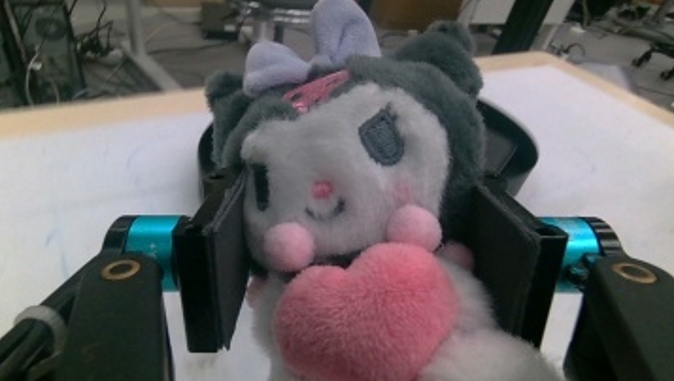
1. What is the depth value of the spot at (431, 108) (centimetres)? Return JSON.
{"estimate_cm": 10}
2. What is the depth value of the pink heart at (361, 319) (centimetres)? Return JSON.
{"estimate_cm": 7}
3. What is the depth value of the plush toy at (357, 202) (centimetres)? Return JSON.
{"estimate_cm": 9}
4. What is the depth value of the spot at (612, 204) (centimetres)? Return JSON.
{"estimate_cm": 37}
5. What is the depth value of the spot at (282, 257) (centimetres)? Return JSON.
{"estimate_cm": 9}
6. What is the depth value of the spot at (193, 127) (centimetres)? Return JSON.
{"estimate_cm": 35}
